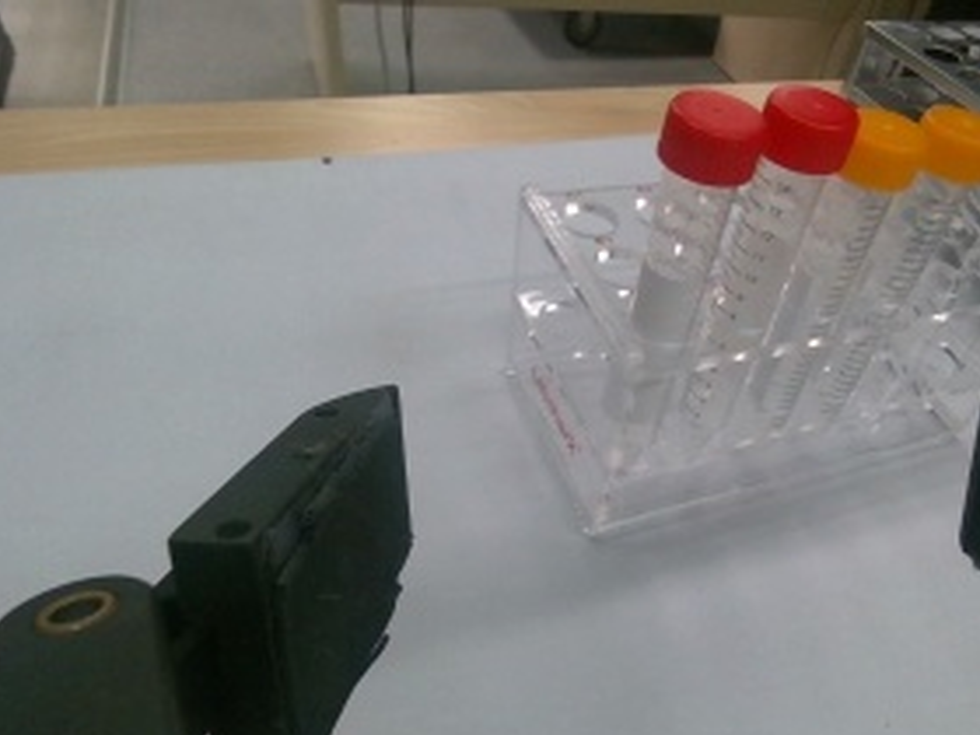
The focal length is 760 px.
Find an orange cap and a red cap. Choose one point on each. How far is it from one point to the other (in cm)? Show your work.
Orange cap: at (883, 159), depth ≈ 16.9 cm
Red cap: at (708, 148), depth ≈ 15.0 cm
Difference in the image plane ≈ 4.2 cm
Depth difference = 16.9 − 15.0 = 1.9 cm
Straight-line distance = √(difference in the image plane² + depth difference²) = √(4.2² + 1.9²) = 4.6 cm
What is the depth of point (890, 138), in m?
0.171
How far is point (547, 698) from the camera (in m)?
0.193
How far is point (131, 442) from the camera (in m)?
0.227
